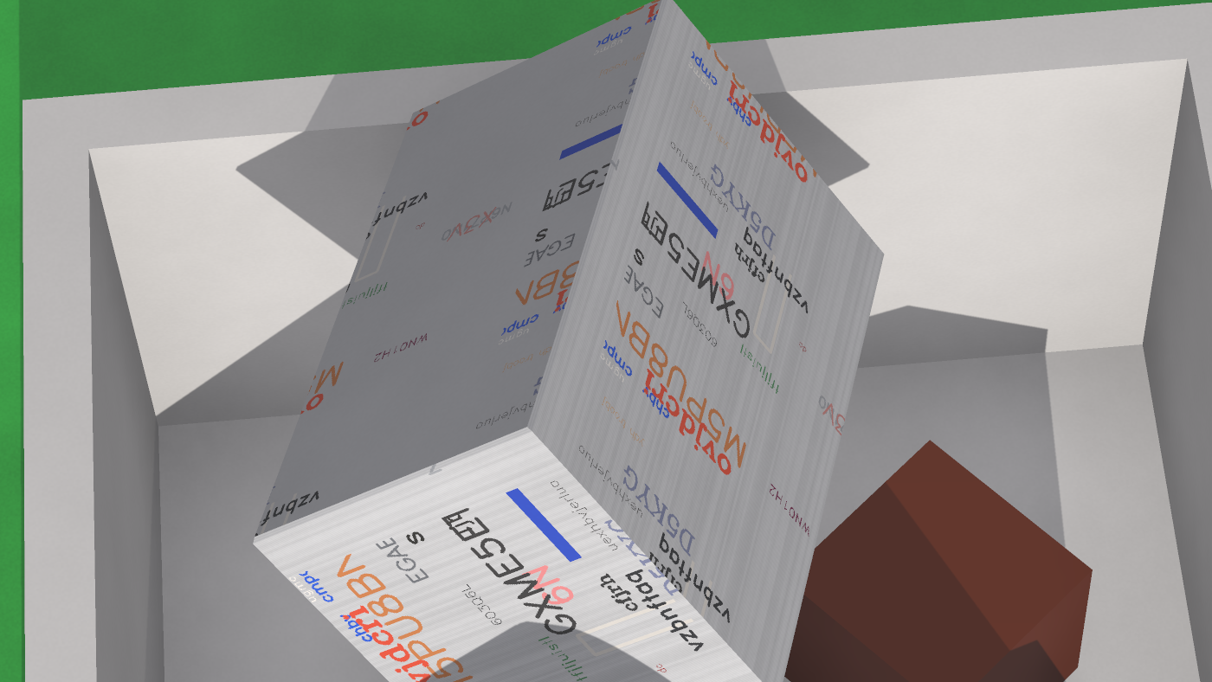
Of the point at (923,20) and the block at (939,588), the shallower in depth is the block at (939,588).
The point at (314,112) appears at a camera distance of 861 millimeters.
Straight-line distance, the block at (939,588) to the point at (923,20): 192 millimeters.
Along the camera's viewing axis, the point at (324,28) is 1020 millimeters out.
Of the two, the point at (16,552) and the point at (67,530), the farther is the point at (16,552).
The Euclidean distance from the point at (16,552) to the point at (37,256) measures 123 millimeters.
